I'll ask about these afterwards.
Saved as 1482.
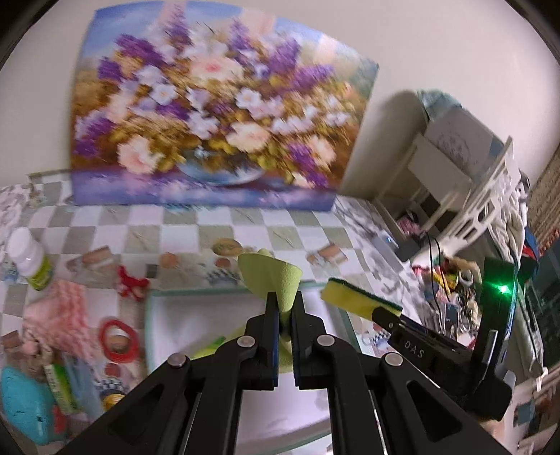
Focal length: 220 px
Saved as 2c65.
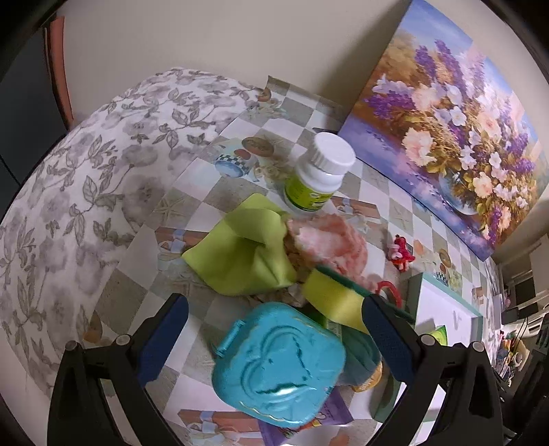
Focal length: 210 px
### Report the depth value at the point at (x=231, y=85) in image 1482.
The point at (x=231, y=85) in image 1482 lies at roughly 12.4 inches from the camera.

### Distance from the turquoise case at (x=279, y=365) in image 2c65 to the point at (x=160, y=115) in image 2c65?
Between the point at (x=160, y=115) in image 2c65 and the turquoise case at (x=279, y=365) in image 2c65, the distance is 16.1 inches.

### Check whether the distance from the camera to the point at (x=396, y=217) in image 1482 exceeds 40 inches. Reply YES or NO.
NO.

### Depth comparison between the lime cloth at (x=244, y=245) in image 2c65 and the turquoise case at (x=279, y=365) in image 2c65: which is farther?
Between the turquoise case at (x=279, y=365) in image 2c65 and the lime cloth at (x=244, y=245) in image 2c65, the one that lies farther from the camera is the lime cloth.

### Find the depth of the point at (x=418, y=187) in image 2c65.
The depth at the point at (x=418, y=187) in image 2c65 is 14.2 inches.

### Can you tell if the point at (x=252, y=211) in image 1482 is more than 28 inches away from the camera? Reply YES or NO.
NO.

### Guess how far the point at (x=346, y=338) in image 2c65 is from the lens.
As far as I can tell, the point at (x=346, y=338) in image 2c65 is 6.8 inches from the camera.

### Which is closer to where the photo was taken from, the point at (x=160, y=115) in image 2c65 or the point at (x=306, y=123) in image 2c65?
In the comparison between the point at (x=160, y=115) in image 2c65 and the point at (x=306, y=123) in image 2c65, the closer to the camera is the point at (x=160, y=115) in image 2c65.

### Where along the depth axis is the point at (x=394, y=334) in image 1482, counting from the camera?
From the lens, the point at (x=394, y=334) in image 1482 is about 5.7 inches away.

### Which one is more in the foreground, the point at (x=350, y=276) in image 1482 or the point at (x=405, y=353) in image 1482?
Of the point at (x=350, y=276) in image 1482 and the point at (x=405, y=353) in image 1482, the shallower in depth is the point at (x=405, y=353) in image 1482.

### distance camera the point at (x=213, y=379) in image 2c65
The distance from the camera to the point at (x=213, y=379) in image 2c65 is 4.2 inches.

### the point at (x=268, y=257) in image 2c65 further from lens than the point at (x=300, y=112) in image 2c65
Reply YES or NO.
NO.

